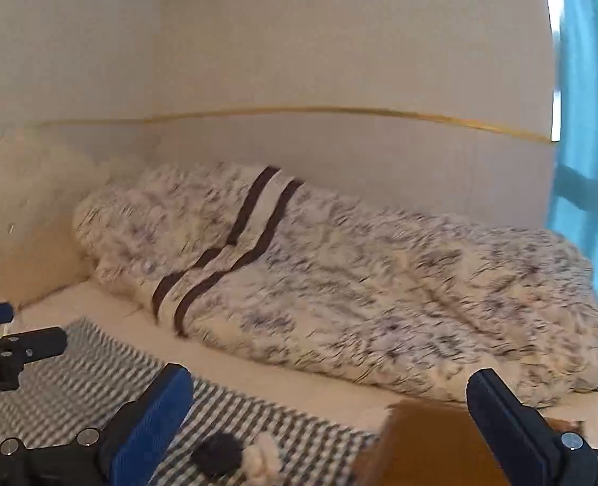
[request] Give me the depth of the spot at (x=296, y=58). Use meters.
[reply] around 1.308 m
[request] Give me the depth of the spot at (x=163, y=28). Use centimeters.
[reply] around 158.3 cm
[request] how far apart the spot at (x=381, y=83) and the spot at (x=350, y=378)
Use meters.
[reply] around 1.115 m
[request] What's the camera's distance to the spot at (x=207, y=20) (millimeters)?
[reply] around 1453 mm
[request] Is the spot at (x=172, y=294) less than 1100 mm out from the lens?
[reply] yes
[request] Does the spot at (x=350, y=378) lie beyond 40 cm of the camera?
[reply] yes
